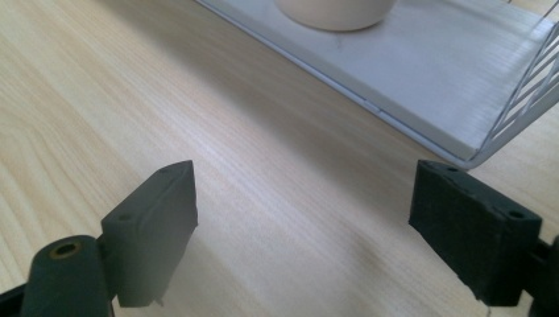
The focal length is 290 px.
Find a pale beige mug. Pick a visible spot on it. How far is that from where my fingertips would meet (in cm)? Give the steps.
Where the fingertips would meet: at (301, 175), depth ≈ 11.2 cm
Pale beige mug: at (327, 15), depth ≈ 16.8 cm
Ahead = object depth − fingertip depth = 16.8 − 11.2 = 5.6 cm
Right of the fingertips ≈ 2.0 cm
Down from the fingertips ≈ -9.1 cm
Straight-line distance = √(ahead² + right² + down²) = √(5.6² + 2.0² + (-9.1)²) = 10.9 cm
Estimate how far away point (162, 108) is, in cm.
16.1
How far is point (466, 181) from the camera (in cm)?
8.1
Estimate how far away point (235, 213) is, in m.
0.130
